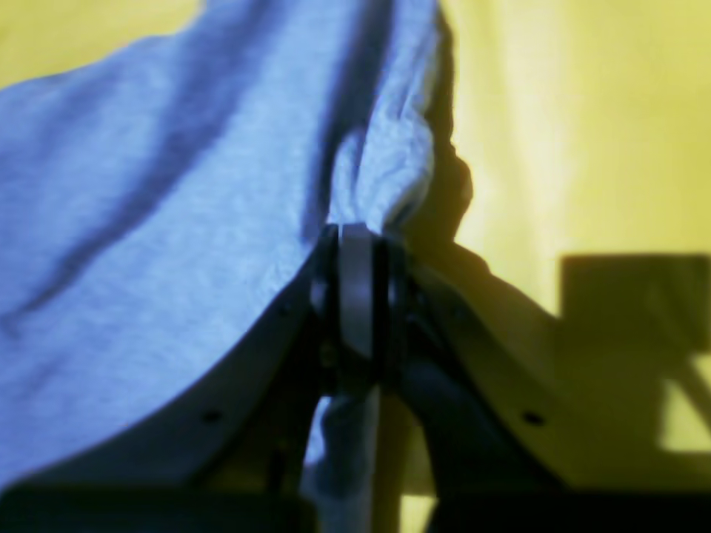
Which one is more distant from the lens: the spot at (x=133, y=465) or the spot at (x=706, y=320)? Format: JSON

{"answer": "spot at (x=706, y=320)"}

What is the depth value of the spot at (x=75, y=280) (centimeters)? Roughly is fine. Format: JSON

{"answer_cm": 18}

Which of these two is further from the camera: the spot at (x=67, y=255), the spot at (x=553, y=197)? Format: JSON

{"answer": "spot at (x=67, y=255)"}

i need the depth for the spot at (x=679, y=21)
I need it in centimeters. Roughly is fine. Format: JSON

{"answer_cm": 14}

The spot at (x=485, y=269) — depth (centimeters)? Roughly is fine. Format: JSON

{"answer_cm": 15}

What's the as-the-crow-flies distance from the spot at (x=485, y=269) to the spot at (x=133, y=465) (centimeters)? Roughly is fine. Format: JSON

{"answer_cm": 13}

